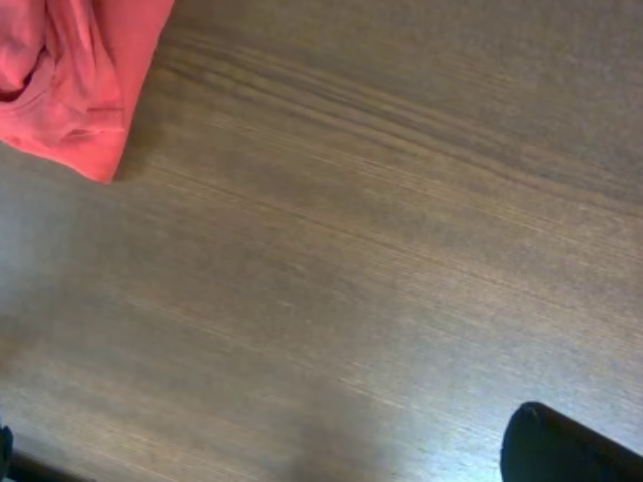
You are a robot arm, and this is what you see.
Please say distance from gripper finger tip until the red fabric at (22, 52). Answer in cm. Reply in plain English.
The gap is 34.9 cm.
